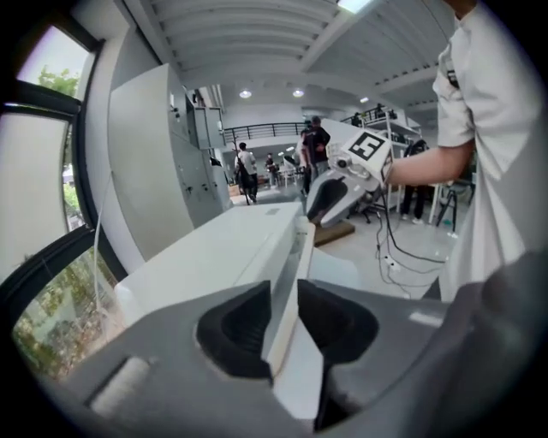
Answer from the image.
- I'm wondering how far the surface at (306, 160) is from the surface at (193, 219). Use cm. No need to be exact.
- ~258 centimeters
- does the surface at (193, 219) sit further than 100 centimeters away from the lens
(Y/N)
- N
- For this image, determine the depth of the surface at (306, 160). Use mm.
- ~2627 millimeters
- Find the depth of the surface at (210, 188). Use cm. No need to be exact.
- ~104 centimeters
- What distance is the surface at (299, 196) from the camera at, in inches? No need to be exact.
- ~132 inches
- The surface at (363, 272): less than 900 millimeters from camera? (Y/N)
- N
